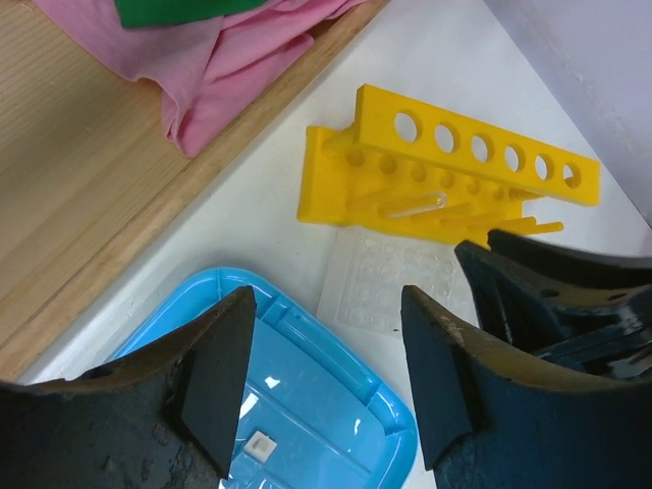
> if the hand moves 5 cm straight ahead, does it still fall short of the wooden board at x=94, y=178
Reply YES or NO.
YES
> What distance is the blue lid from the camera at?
31.1 cm
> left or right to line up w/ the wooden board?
left
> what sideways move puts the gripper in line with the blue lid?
1.1 cm to the right
